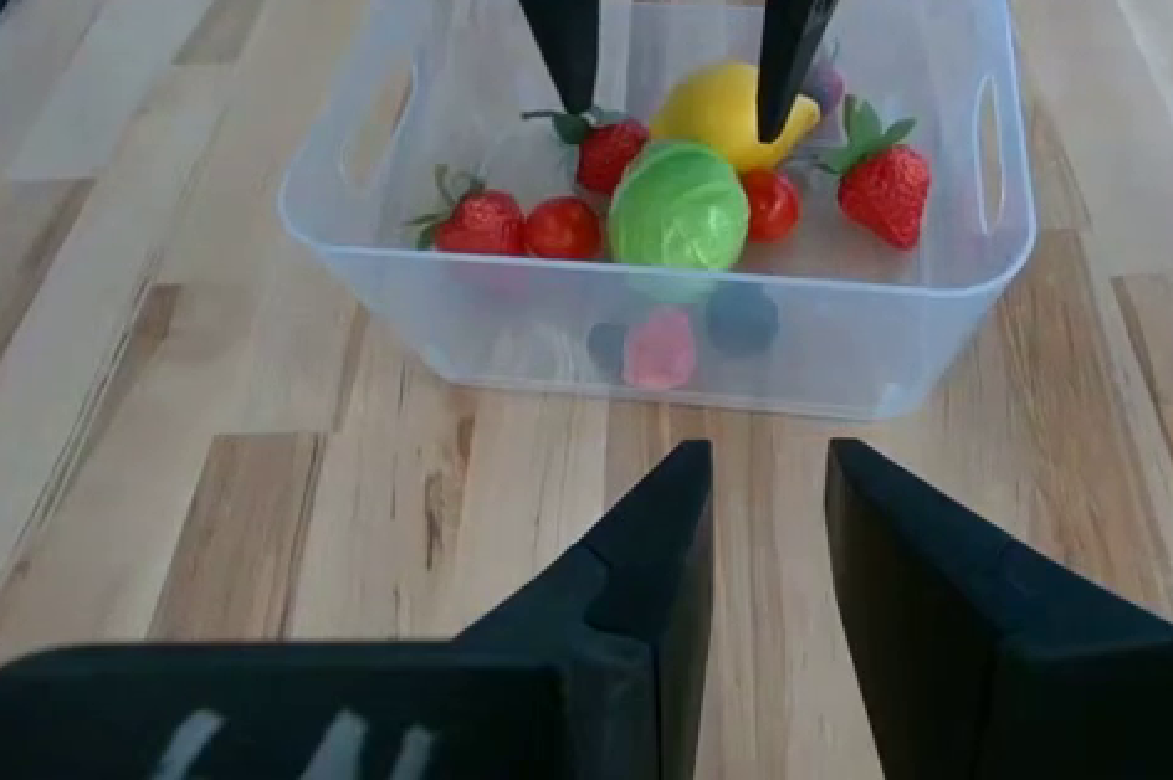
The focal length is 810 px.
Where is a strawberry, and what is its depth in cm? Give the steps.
Pixel: (878, 167)
Endpoints: (863, 222), (900, 119)
Apparent span = √((900 - 863)² + (222 - 119)²) = 109 px
Real span ≈ 4.0 cm
Distance from the camera = focal length · real span / apparent span = 810 · 4.0 / 109 = 29.7 cm
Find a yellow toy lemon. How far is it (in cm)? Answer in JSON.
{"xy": [707, 110], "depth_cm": 27.7}
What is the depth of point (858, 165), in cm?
29.1
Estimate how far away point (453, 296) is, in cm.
22.1
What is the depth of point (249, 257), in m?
0.305
